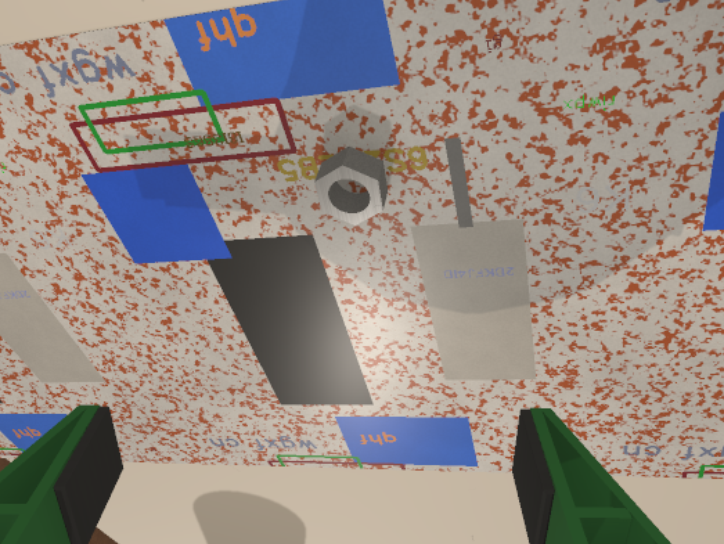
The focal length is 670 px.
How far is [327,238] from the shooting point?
22.8cm

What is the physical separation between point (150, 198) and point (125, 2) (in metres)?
0.067

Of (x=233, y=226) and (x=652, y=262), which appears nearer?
(x=652, y=262)

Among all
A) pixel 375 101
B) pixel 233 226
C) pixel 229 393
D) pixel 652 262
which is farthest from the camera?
pixel 229 393

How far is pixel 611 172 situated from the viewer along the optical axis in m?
0.191

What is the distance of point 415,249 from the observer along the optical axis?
0.225 metres

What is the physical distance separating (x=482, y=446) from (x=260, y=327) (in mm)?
114

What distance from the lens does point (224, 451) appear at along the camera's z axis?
341mm

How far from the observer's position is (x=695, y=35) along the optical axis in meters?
0.162

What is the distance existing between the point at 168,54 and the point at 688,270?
0.557ft

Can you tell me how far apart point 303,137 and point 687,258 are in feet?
0.407

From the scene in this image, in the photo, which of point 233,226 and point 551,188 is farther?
point 233,226

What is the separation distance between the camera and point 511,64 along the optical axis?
0.175 meters

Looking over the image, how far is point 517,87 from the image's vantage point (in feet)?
0.587

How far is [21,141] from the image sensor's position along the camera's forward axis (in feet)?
0.729

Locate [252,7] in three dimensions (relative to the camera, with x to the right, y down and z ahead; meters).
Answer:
(-0.028, -0.069, 0.177)

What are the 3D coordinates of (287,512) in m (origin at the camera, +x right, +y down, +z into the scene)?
(-0.042, 0.136, 0.378)
